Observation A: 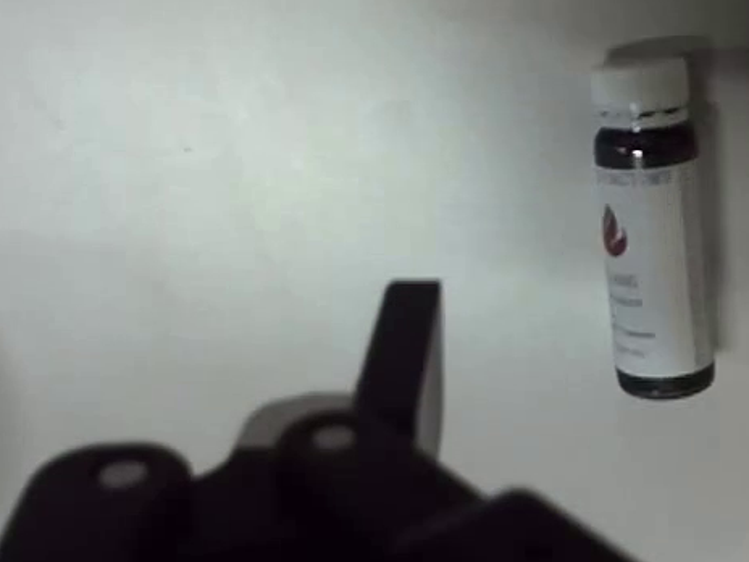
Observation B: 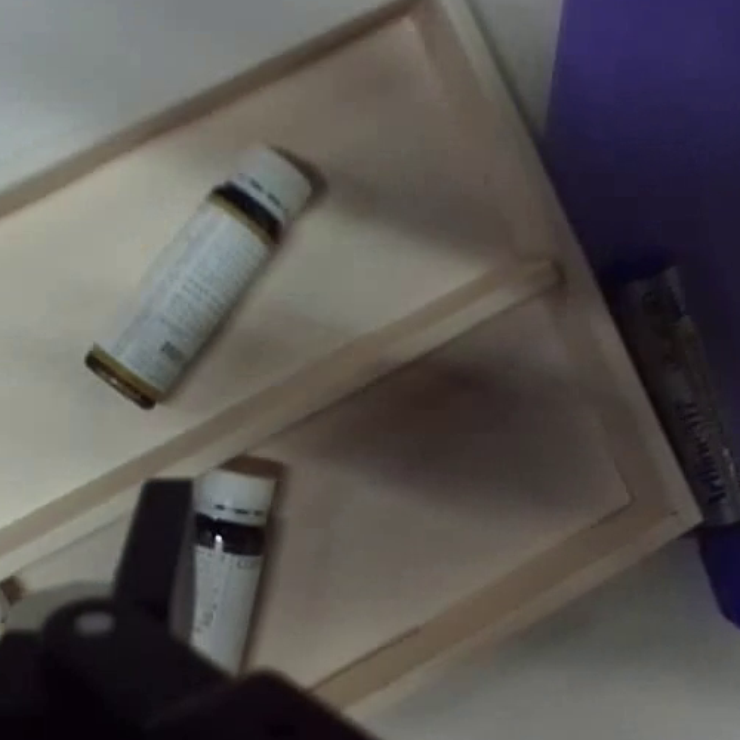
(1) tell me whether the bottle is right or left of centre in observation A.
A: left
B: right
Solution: B: right
